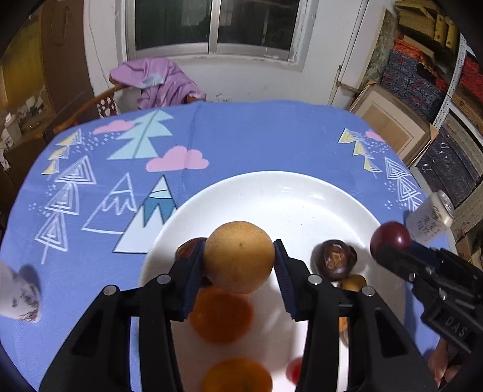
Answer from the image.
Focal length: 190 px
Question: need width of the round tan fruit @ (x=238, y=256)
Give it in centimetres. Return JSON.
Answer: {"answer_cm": 4.2}

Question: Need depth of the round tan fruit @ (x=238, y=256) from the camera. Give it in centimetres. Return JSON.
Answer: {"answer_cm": 9.5}

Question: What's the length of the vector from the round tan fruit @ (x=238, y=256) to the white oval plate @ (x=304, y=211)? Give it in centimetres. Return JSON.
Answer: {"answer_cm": 12.7}

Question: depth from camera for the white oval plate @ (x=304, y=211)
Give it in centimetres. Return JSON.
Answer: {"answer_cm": 19.8}

